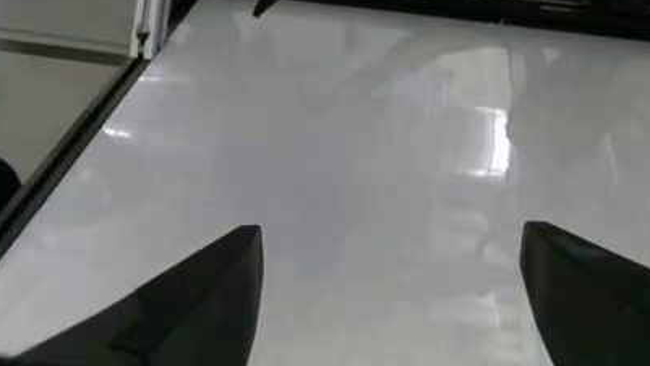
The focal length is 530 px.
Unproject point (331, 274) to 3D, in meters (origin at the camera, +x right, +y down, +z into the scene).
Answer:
(0.004, 0.047, 0.277)

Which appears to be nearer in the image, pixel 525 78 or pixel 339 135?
pixel 339 135

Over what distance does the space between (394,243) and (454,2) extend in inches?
10.04

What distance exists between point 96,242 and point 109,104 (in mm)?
121

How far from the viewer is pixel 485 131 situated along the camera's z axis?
35.2 centimetres

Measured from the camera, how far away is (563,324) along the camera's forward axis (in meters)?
0.090

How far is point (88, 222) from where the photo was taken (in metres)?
0.301

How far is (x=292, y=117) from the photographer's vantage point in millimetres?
362

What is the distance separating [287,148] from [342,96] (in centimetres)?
6.6

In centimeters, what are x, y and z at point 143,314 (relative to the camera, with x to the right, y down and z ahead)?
(-2.3, 1.7, 6.9)

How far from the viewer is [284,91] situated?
382 millimetres

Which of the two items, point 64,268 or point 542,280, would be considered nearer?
point 542,280

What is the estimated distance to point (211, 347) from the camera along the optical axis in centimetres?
7.8

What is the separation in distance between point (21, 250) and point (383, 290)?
0.194 m

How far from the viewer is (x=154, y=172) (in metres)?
0.327

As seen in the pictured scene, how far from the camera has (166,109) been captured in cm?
36.9

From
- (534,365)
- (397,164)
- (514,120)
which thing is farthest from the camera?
(514,120)

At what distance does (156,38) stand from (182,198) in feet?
0.537

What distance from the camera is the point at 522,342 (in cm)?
24.9

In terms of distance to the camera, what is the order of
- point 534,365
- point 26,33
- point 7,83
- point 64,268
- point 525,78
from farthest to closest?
point 26,33
point 7,83
point 525,78
point 64,268
point 534,365

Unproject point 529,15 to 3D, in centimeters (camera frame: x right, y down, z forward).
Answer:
(17.4, -14.3, 43.5)

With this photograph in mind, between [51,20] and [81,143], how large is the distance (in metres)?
1.744

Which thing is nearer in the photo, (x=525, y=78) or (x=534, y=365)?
(x=534, y=365)
